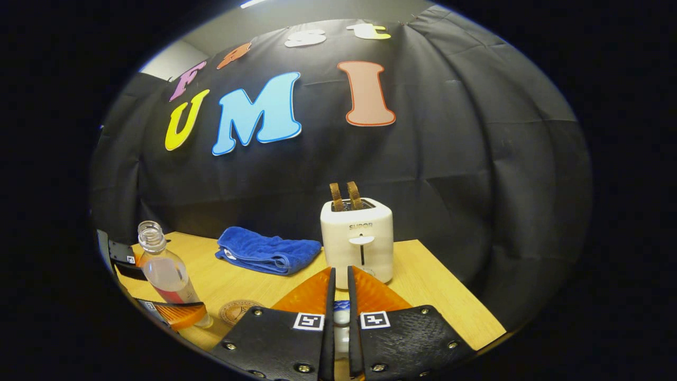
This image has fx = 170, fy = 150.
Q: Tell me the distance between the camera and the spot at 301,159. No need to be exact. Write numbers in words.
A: Eighteen inches.
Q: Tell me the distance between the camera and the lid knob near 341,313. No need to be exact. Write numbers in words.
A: Three inches.
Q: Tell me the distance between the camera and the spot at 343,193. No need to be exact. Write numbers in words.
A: Nineteen inches.
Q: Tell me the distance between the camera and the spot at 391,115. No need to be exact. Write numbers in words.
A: Eighteen inches.
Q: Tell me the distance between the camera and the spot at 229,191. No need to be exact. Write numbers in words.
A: Nineteen inches.
